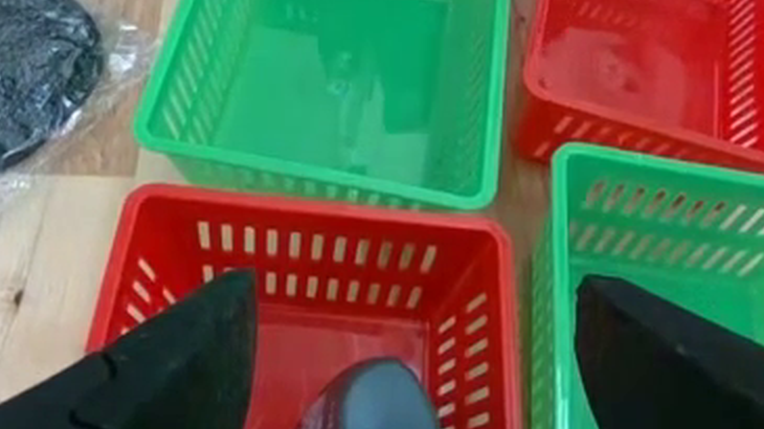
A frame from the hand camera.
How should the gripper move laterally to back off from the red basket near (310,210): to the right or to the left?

Right.

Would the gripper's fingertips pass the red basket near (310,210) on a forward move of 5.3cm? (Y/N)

N.

